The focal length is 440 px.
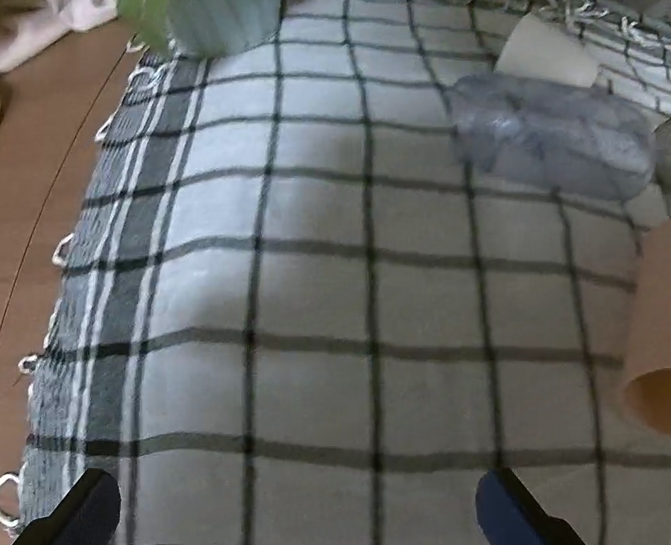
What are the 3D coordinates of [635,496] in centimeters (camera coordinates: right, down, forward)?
(16.6, 10.9, 16.9)

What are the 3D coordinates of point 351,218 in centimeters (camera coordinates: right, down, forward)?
(0.9, -3.1, 24.6)

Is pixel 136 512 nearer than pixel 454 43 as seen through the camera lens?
Yes

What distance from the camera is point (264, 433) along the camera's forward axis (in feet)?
0.625

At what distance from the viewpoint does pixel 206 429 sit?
191mm

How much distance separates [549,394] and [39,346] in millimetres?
292

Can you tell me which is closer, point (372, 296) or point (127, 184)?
point (372, 296)

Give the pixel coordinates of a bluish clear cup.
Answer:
(549,133)

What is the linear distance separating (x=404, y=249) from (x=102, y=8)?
1.551 ft

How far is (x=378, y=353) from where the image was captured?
0.209 meters

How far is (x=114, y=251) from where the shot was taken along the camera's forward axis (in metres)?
0.239

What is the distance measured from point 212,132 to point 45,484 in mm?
248

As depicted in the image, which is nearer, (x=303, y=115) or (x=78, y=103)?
(x=303, y=115)

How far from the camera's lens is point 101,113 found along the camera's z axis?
317 millimetres

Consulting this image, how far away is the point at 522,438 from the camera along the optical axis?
0.188 m

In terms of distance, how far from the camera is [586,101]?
215 mm

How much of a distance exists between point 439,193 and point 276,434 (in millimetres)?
167

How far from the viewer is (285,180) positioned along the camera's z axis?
0.260 m

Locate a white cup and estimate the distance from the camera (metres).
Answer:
(547, 53), 0.255 metres
